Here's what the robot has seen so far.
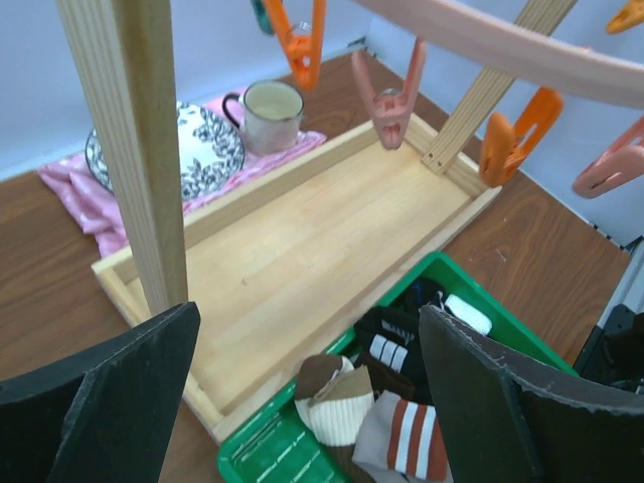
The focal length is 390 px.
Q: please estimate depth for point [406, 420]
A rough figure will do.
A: about 39 cm
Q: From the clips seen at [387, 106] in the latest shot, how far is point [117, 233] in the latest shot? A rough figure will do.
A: about 41 cm
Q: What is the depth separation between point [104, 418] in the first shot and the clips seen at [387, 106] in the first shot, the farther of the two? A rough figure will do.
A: about 11 cm
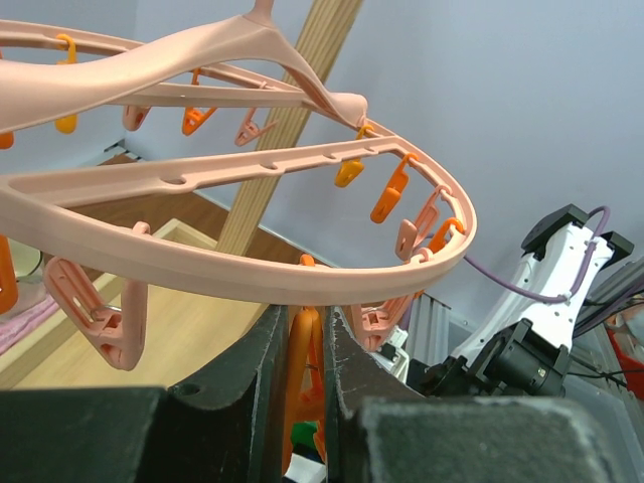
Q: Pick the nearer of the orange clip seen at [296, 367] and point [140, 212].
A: the orange clip seen at [296, 367]
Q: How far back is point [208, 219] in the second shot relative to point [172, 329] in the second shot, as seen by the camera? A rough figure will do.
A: about 21 cm
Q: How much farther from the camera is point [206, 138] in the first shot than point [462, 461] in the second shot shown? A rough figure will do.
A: 59 cm
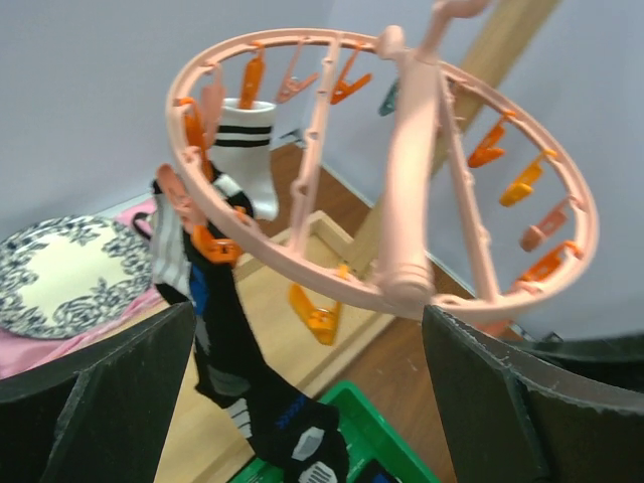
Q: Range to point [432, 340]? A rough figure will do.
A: about 13 cm
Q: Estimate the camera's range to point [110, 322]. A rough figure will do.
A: about 52 cm
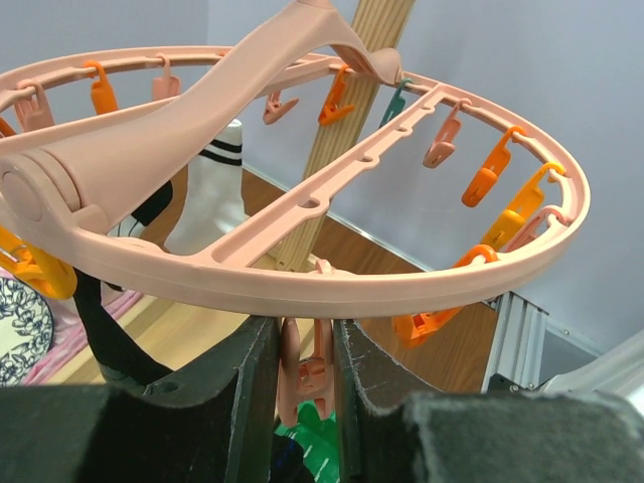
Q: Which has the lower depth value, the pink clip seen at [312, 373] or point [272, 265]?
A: the pink clip seen at [312, 373]
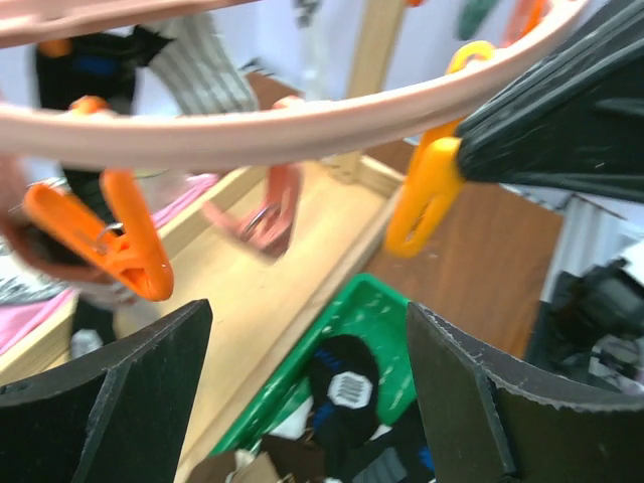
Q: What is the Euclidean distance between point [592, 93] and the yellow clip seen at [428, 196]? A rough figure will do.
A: about 5 cm
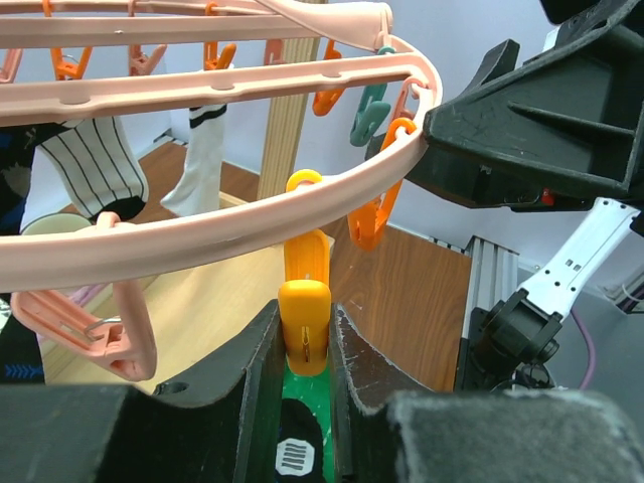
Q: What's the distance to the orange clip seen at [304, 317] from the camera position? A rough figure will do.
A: about 12 cm
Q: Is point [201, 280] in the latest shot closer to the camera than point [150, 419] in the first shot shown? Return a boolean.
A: false
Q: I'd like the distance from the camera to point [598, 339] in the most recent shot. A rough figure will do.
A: about 67 cm
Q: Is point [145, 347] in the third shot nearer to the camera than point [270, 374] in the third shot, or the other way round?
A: point [145, 347] in the third shot
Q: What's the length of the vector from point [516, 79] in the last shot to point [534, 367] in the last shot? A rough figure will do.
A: about 55 cm
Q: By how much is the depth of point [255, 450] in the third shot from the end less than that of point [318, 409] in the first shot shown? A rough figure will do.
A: 32 cm
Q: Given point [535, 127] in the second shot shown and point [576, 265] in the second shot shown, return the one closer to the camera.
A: point [576, 265] in the second shot shown
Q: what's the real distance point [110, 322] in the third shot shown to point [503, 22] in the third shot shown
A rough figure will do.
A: about 58 cm
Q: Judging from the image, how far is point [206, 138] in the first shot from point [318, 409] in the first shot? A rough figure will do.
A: about 44 cm
